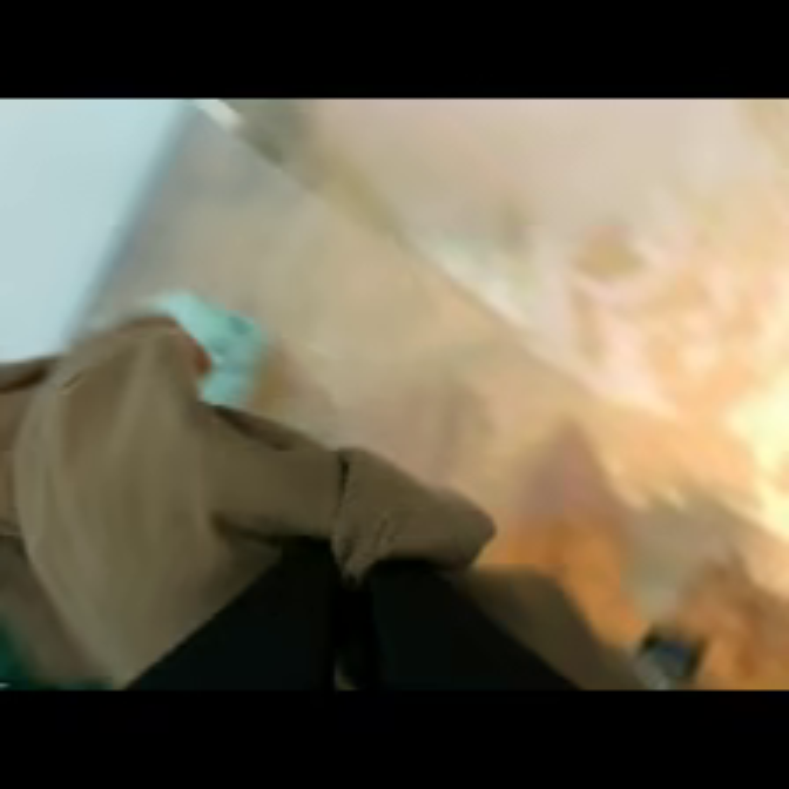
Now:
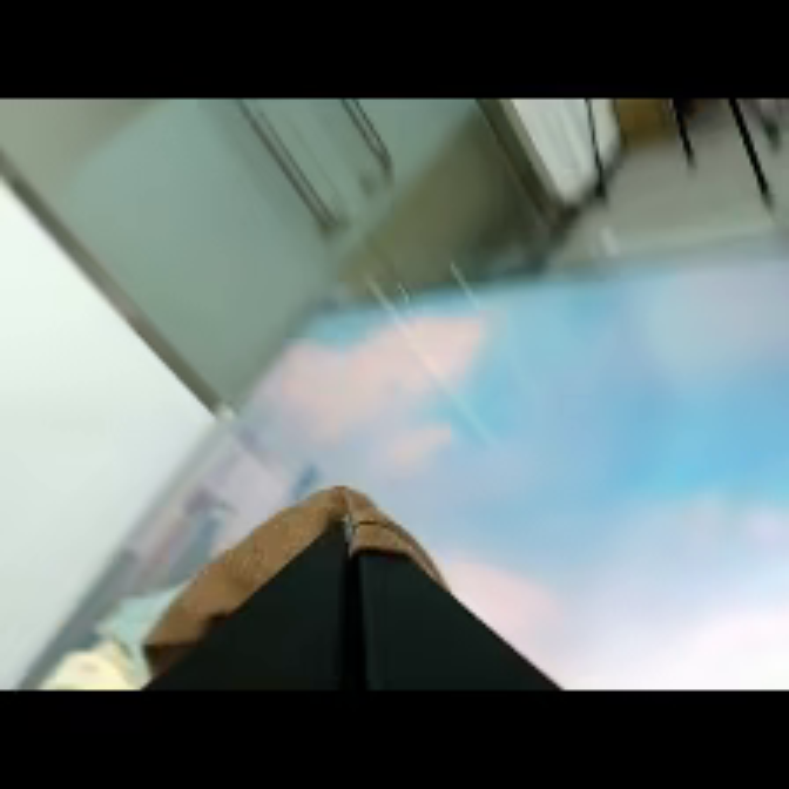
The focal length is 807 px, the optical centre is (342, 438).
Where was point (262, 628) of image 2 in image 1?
on the gripper
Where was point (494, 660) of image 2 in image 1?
on the gripper
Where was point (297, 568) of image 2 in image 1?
on the gripper
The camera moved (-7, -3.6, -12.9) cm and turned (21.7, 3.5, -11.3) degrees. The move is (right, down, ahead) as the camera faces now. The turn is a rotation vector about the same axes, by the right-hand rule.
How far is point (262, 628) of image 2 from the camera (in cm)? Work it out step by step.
Match in image 1: it moves with the camera, so can't triangulate
Depth ≈ 13.8 cm
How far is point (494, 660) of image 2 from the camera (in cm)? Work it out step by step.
Match in image 1: it moves with the camera, so can't triangulate
Depth ≈ 12.9 cm
